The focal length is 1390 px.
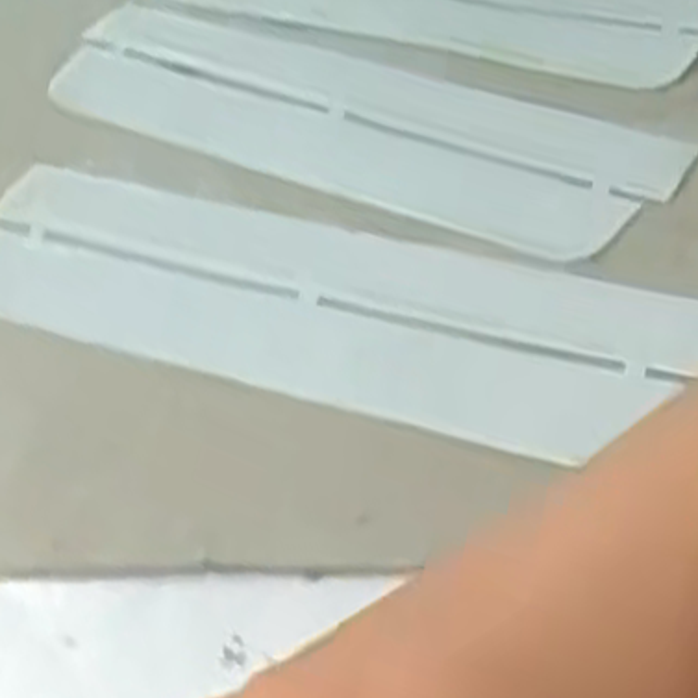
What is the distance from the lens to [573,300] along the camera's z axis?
1.313 ft

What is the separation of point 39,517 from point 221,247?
0.111 metres

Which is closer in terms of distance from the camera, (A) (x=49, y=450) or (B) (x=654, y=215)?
(A) (x=49, y=450)

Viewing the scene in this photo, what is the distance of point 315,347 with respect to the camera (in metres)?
0.401

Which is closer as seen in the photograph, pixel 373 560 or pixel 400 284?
pixel 373 560

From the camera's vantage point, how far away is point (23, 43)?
1.702 feet

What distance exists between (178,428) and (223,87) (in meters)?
0.166

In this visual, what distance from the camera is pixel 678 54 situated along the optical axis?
0.488m

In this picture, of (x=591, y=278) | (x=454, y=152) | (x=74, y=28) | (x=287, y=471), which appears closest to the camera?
(x=287, y=471)

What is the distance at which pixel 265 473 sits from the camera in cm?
36.4

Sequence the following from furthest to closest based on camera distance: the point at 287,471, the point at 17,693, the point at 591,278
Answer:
the point at 591,278
the point at 287,471
the point at 17,693

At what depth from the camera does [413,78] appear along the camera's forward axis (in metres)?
0.487

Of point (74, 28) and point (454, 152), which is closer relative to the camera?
point (454, 152)

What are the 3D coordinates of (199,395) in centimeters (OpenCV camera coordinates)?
(-4.1, 1.3, 38.4)

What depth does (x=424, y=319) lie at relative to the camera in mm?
402

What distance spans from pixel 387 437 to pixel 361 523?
0.093ft

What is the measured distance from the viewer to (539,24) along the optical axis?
0.506 meters

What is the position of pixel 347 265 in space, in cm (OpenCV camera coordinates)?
(-0.1, -2.5, 41.8)

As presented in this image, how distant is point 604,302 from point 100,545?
0.155 m

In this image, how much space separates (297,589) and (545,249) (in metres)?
0.142

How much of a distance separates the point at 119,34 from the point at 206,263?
0.141m

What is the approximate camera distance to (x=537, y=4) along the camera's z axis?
0.518 meters

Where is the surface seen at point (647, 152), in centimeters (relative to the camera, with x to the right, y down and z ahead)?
(9.5, -6.3, 44.5)
